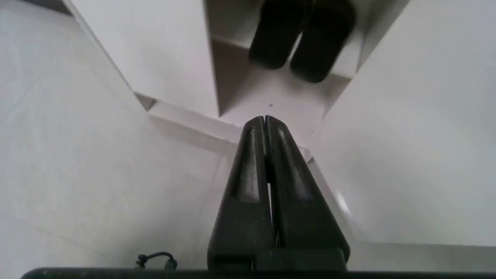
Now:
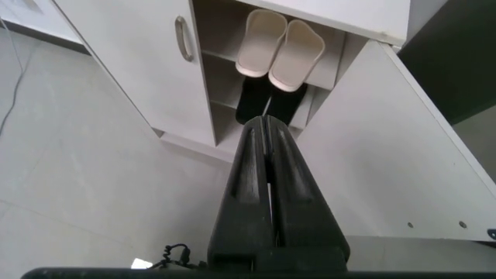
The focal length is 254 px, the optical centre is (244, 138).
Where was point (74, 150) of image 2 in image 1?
[40, 127]
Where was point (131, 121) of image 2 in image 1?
[113, 93]
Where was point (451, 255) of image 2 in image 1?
out of view
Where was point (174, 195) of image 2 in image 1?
[163, 185]
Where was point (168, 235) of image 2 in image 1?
[152, 238]
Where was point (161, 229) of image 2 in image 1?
[143, 230]
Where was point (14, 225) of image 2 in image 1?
out of view
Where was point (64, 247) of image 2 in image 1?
[11, 253]
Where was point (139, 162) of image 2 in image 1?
[119, 142]
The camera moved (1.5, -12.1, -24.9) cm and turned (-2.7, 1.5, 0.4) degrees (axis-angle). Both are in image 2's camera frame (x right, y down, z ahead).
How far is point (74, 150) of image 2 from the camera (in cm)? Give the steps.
Match in image 1: (40, 127)
Lens distortion: small
Without the rotation = (40, 127) rotated by (2.7, -1.5, -0.4) degrees = (28, 116)
Shift in x = 28 - 74 = -46 px
Pixels from centre = 28 - 244 = -216 px
Depth = (focal length * move right - pixels from centre * move ahead) / shift = (254 * 1.5 - (-216) * (-24.9)) / (-46) = (381 - 5378.4) / (-46) = -4997.4 / (-46) = 108.6 cm
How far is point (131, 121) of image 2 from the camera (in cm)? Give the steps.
Match in image 1: (113, 93)
Lens distortion: small
Without the rotation = (113, 93) rotated by (2.7, -1.5, -0.4) degrees = (103, 81)
Shift in y = 81 - 121 = -40 px
Pixels from centre = 81 - 138 = -57 px
Depth = (focal length * move down - pixels from centre * move ahead) / shift = (254 * (-12.1) - (-57) * (-24.9)) / (-40) = (-3073.4 - 1419.3) / (-40) = -4492.7 / (-40) = 112.3 cm
